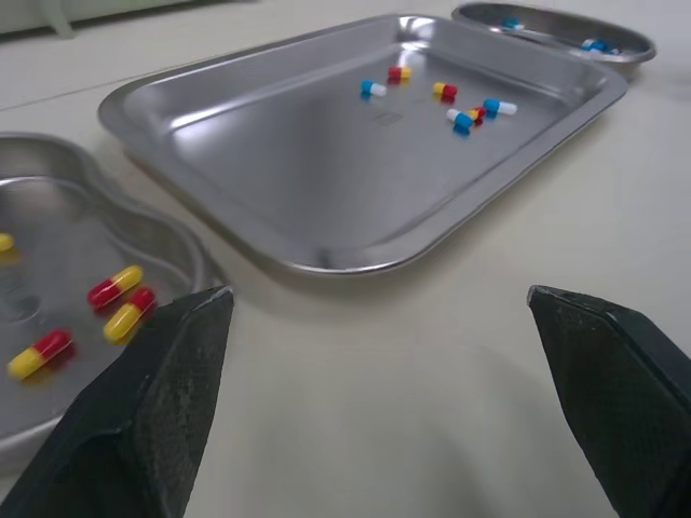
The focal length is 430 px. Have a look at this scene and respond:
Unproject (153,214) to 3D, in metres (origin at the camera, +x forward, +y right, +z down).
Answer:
(0.175, -0.080, -0.018)

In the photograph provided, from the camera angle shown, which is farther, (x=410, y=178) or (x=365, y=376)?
(x=410, y=178)

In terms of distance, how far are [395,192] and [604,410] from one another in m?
0.163

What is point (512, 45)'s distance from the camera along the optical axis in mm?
350

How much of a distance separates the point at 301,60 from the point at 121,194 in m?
0.201

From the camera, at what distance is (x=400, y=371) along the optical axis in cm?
14.2

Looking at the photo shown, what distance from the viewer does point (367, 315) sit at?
15.8 centimetres

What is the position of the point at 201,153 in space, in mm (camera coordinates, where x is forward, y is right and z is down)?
(245, -85, -61)

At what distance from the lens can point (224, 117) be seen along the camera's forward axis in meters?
0.281

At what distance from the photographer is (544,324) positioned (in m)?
0.090

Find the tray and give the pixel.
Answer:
[271, 141]

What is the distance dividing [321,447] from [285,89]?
0.271 m

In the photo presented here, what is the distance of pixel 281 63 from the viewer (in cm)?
32.0

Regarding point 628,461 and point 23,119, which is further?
point 23,119

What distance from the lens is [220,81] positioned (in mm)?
289

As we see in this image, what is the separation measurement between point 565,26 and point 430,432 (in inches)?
17.74

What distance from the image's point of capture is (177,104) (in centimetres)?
27.1

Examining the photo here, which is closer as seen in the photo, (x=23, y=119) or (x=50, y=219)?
(x=50, y=219)
